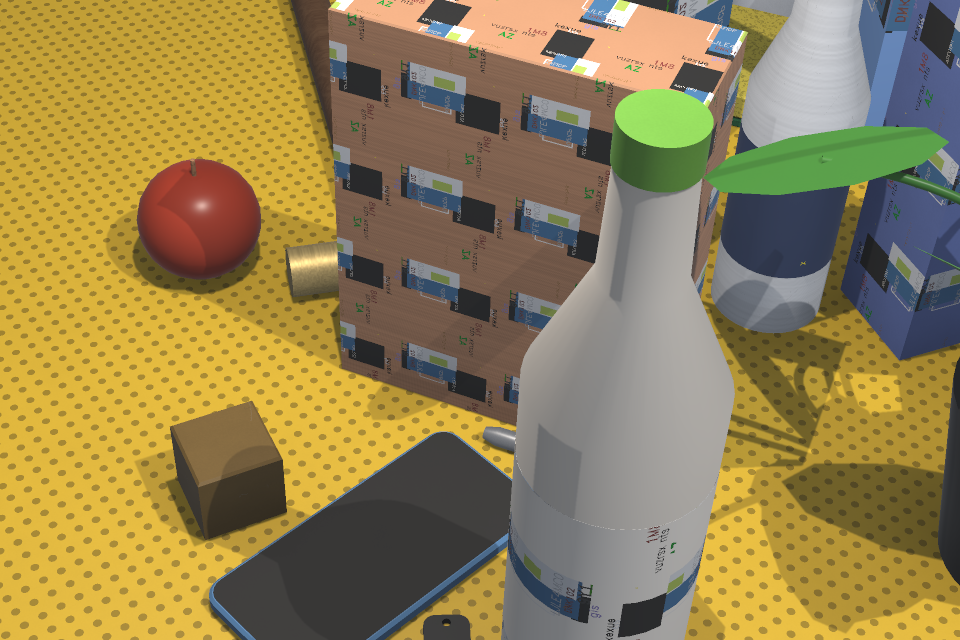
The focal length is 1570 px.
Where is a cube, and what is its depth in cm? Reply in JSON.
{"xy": [229, 469], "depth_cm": 71.1}
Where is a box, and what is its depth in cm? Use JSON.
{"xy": [491, 171], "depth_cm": 68.8}
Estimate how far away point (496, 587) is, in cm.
71.9
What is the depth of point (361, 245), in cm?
75.0
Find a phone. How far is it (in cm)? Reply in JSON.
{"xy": [374, 550], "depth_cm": 72.1}
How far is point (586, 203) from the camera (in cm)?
67.8
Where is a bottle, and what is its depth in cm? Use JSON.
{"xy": [623, 407], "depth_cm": 52.2}
